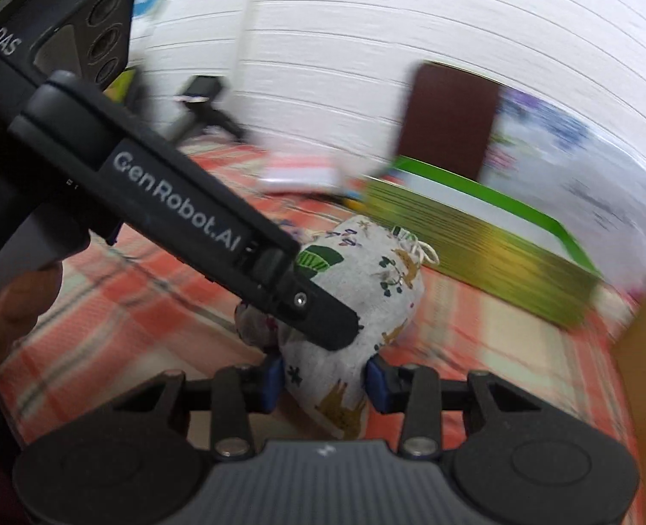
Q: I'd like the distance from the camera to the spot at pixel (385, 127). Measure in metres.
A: Its depth is about 0.533 m.
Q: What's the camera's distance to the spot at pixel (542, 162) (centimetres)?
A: Around 41.3 cm.
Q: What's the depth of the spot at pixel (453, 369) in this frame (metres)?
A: 0.193 m, roughly.
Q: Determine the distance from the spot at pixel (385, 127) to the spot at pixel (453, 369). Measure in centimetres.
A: About 46.5 cm.
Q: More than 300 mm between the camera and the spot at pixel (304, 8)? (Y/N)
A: Y
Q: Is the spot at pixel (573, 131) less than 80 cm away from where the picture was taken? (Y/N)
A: Y
